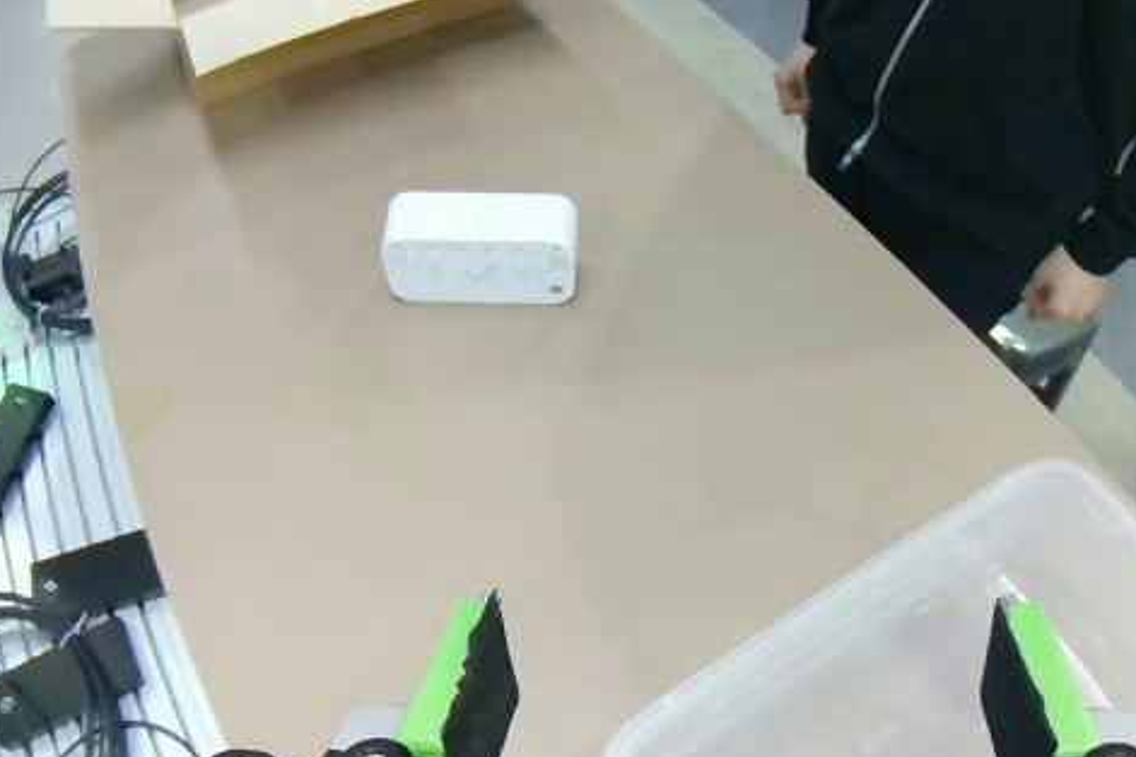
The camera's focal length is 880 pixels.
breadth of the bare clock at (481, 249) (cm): 7.8
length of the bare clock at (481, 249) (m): 0.136
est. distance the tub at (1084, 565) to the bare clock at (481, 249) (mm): 441
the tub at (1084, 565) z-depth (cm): 48.7
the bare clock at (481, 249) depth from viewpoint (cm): 58.1
